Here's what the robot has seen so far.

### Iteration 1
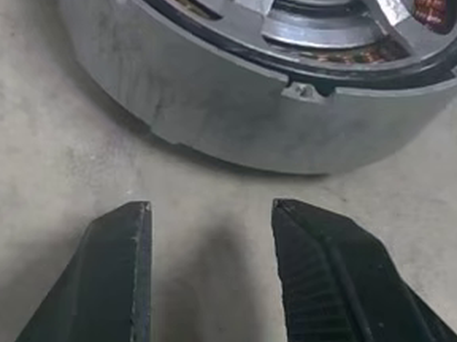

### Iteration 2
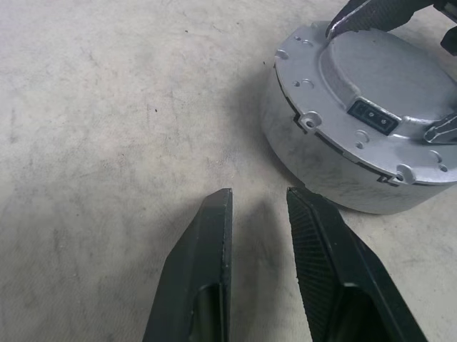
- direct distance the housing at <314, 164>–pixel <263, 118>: 3.2 cm
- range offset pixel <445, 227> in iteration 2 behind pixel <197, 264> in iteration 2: 5.8 cm

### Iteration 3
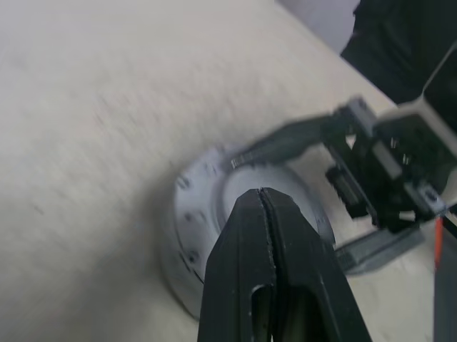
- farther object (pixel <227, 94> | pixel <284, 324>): pixel <227, 94>

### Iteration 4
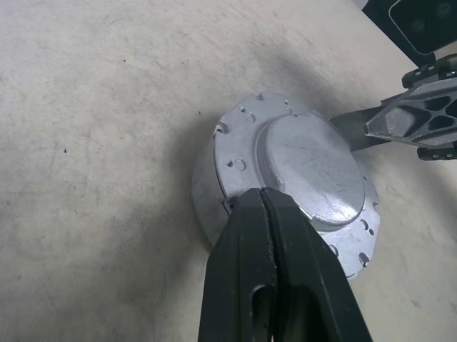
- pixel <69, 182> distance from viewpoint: 10.7 cm
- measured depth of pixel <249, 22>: 25.5 cm
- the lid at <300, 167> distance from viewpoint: 12.2 cm
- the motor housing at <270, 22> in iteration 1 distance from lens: 10.7 cm
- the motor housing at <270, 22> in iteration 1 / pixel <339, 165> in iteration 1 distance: 2.8 cm
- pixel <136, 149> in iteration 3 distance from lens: 16.8 cm
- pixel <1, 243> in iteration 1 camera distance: 9.6 cm
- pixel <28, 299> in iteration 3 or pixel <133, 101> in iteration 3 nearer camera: pixel <28, 299> in iteration 3
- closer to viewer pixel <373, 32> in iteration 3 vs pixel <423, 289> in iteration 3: pixel <423, 289> in iteration 3
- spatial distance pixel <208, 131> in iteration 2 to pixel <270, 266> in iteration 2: 6.2 cm
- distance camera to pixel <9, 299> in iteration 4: 8.3 cm
